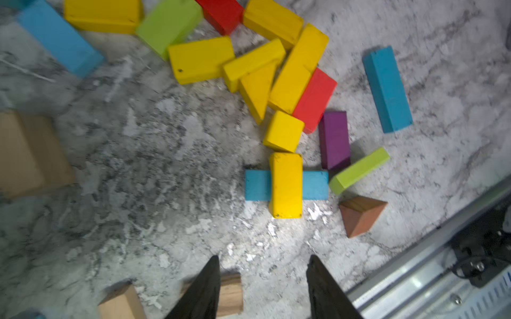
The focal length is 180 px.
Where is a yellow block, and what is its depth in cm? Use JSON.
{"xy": [197, 59], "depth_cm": 16.8}
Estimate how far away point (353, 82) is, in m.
0.21
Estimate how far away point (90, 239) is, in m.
0.17
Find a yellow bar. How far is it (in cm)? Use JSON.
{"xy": [286, 167], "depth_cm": 16.5}
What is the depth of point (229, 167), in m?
0.19
